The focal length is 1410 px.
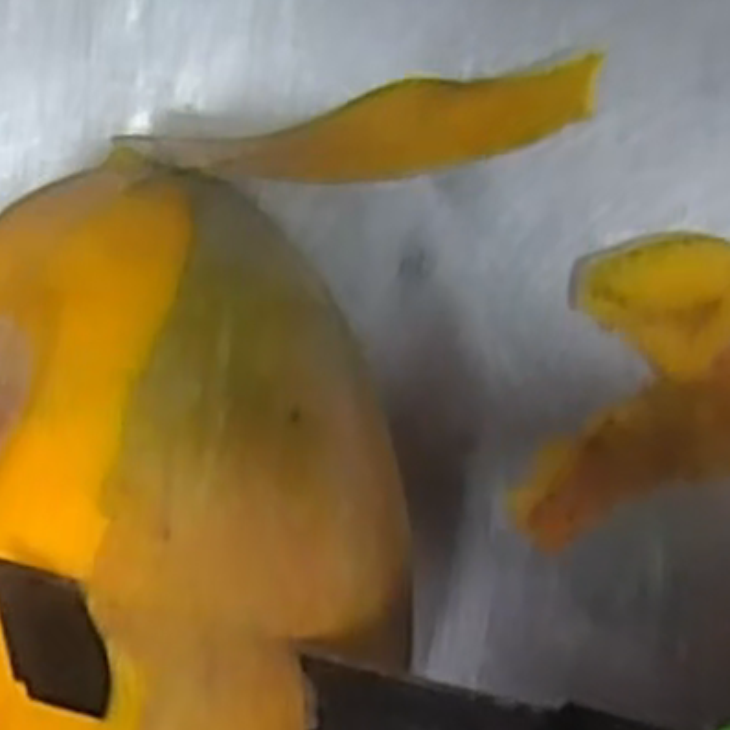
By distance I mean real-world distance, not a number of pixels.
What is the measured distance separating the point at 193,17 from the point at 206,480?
0.119m

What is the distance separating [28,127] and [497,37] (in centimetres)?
9.6

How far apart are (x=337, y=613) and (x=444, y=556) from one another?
8.8cm

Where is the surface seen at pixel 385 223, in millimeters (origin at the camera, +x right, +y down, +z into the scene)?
(4, -29, 287)

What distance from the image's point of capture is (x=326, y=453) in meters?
0.212

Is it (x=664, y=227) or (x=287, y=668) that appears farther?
(x=664, y=227)

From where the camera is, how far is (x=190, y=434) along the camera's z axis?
0.200 meters

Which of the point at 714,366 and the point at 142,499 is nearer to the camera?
the point at 142,499

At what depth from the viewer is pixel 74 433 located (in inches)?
7.83

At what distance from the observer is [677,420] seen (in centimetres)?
28.8

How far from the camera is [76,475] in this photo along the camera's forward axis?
0.644 feet

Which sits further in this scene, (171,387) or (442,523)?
(442,523)

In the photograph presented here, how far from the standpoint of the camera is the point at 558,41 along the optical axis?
0.281 m

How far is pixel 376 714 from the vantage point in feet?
0.649

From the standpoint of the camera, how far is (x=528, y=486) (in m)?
0.292

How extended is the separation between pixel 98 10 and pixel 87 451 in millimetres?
118

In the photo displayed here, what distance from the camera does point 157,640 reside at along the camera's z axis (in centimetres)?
19.0

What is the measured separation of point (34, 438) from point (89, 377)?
0.48 inches

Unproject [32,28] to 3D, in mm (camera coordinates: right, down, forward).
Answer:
(-67, -68, 281)

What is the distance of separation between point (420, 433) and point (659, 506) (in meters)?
0.051

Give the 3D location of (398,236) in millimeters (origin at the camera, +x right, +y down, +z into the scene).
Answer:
(7, -26, 287)
